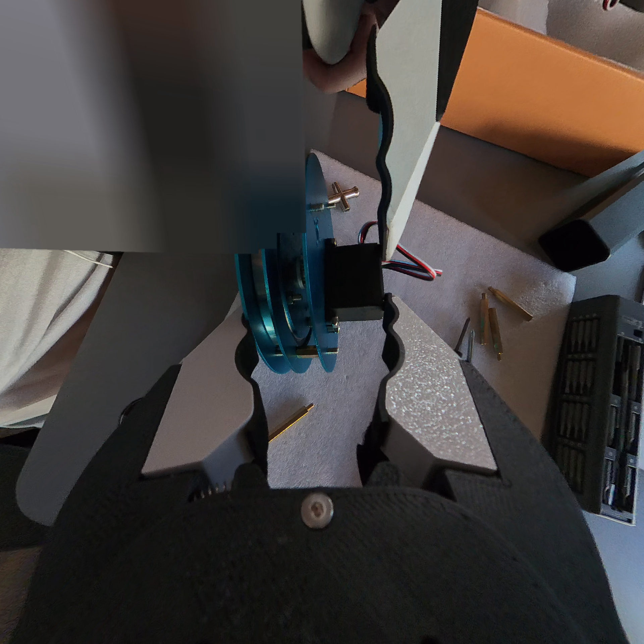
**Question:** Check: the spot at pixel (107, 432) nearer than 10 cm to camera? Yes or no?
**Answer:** No

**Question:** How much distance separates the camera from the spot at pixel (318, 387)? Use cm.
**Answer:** 21 cm

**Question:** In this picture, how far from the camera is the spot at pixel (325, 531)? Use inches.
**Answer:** 2 in

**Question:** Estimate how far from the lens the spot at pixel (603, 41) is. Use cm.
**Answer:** 23 cm

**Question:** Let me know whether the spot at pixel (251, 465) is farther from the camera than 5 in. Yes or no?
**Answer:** No

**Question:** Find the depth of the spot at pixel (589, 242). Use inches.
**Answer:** 9 in

